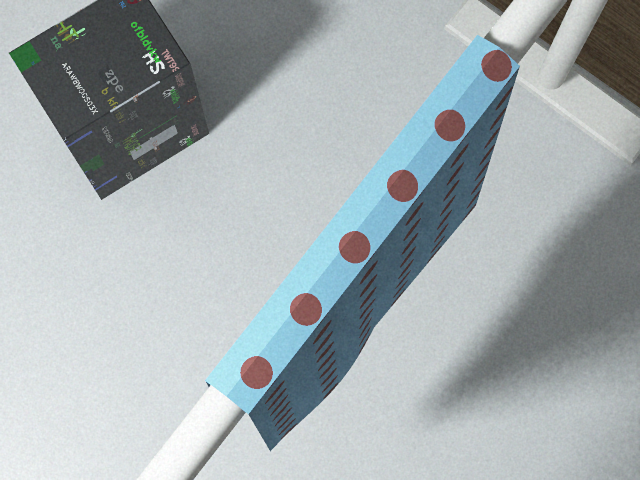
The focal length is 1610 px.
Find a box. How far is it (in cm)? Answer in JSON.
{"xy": [115, 90], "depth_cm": 94.5}
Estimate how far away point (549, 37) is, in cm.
187.3
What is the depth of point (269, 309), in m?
0.666
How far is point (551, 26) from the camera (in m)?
1.876
